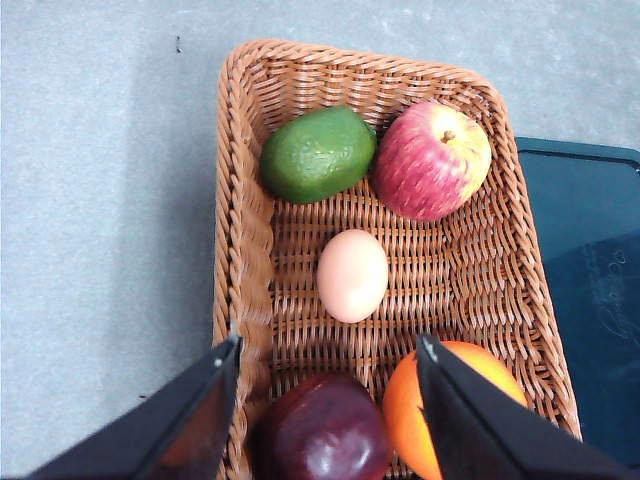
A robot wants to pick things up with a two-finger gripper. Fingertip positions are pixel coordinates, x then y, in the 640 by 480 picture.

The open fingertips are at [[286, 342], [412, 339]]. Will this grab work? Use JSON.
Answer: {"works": false, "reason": "slips"}

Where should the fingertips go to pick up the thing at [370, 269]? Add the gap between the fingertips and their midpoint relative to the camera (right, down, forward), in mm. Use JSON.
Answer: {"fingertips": [[295, 274], [390, 286]], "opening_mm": 65, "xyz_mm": [7, 27, 294]}

